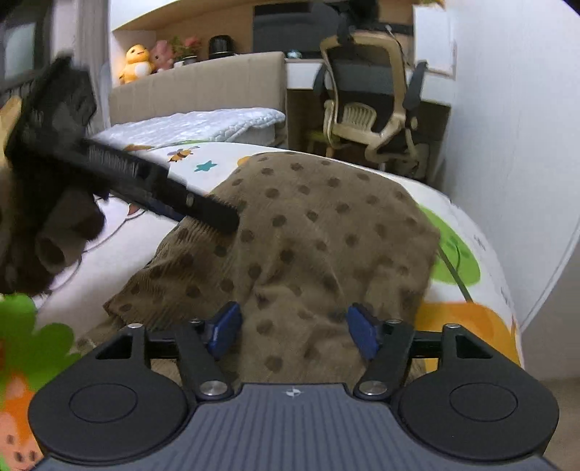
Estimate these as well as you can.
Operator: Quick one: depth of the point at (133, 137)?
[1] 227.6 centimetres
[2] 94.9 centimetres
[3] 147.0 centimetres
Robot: 2
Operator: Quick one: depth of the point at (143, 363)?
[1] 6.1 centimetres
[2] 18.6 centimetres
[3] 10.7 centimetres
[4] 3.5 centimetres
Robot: 1
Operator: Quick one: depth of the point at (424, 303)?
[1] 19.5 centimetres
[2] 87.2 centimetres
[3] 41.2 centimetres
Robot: 1
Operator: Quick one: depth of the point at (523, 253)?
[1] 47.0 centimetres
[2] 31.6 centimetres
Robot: 1
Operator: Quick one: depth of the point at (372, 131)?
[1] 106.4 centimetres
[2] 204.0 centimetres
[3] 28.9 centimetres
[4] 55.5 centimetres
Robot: 1
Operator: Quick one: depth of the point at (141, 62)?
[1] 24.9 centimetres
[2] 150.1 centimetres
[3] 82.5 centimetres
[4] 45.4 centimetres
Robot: 2
